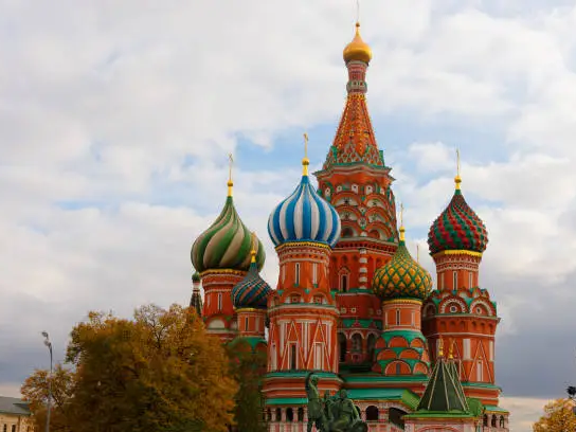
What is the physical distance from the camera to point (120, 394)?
1402 inches

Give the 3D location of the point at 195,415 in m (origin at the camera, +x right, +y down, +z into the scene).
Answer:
(-3.46, 7.46, 35.21)

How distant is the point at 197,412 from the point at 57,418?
21.1 feet

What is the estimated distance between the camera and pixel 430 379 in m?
42.7

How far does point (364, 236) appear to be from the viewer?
177ft

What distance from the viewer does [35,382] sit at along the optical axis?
41169 mm

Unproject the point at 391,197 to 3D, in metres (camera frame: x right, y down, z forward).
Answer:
(6.20, -1.11, 56.46)

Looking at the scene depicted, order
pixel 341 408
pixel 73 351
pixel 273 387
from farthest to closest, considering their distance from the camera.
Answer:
pixel 273 387 → pixel 73 351 → pixel 341 408

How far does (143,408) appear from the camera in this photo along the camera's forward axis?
34.8 m

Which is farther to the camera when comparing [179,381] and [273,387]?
[273,387]

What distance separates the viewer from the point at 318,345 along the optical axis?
156 feet

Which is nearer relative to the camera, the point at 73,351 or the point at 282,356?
the point at 73,351

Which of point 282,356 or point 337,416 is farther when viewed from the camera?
point 282,356

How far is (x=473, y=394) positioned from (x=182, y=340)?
69.4 feet

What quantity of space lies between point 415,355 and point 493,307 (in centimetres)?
729

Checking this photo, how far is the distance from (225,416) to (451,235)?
22.8 meters

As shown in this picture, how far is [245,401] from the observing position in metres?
46.0

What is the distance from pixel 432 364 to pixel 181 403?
859 inches

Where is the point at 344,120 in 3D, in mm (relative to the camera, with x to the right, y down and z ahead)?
(3496, -5913, 58072)

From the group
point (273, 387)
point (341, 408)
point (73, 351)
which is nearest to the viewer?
point (341, 408)

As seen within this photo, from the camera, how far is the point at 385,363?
161 ft

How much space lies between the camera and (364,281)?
2093 inches

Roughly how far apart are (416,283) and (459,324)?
478cm
